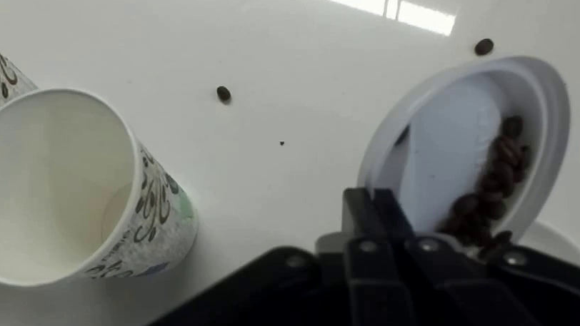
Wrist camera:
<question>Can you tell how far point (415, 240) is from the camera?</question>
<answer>About 0.134 metres</answer>
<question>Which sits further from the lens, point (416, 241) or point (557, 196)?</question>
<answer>Point (557, 196)</answer>
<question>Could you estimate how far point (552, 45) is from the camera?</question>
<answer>About 0.321 metres</answer>
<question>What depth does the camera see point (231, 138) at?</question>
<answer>About 0.339 metres</answer>
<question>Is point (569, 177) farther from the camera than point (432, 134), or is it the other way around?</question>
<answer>Point (569, 177)</answer>
